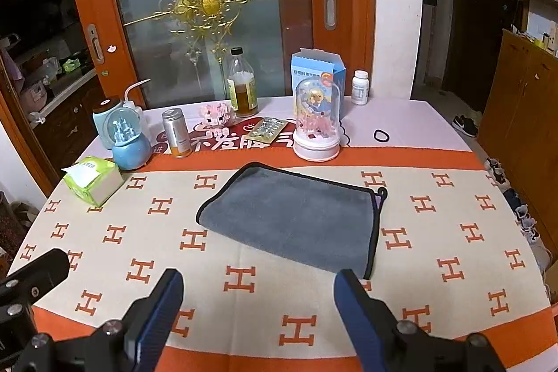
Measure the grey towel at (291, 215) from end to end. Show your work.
Physical size: about 30.6 cm
Opposite edges: (208, 199), (377, 233)
Apparent size = sqrt((377 - 208)^2 + (233 - 199)^2) = 172 px
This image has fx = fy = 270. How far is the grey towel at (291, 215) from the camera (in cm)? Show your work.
Distance = focal length * physical size / apparent size = 270 * 30.6 / 172 = 48.0 cm
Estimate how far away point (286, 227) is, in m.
0.45
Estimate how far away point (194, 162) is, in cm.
61.6
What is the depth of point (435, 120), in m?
0.68
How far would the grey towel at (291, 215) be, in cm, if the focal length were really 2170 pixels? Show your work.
Distance = focal length * physical size / apparent size = 2170 * 30.6 / 172 = 386.1 cm
